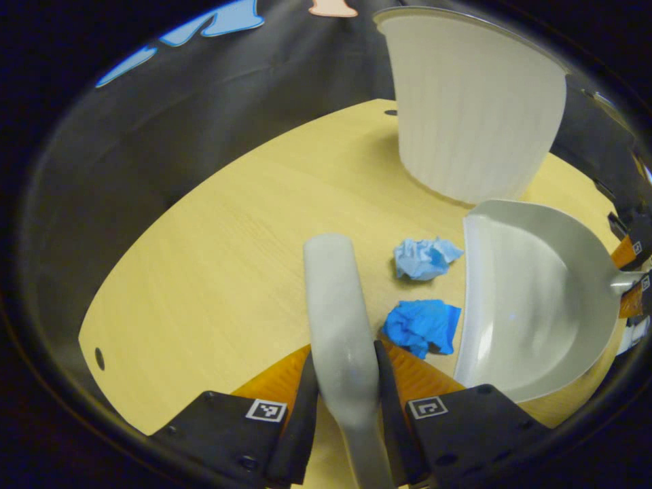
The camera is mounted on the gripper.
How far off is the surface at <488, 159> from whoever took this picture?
~15.4 cm
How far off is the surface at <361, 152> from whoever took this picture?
~33.4 cm
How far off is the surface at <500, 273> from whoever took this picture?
~16.7 cm
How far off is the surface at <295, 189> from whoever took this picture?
~29.7 cm
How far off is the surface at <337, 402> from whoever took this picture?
~7.7 cm
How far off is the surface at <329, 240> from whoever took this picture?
~14.1 cm
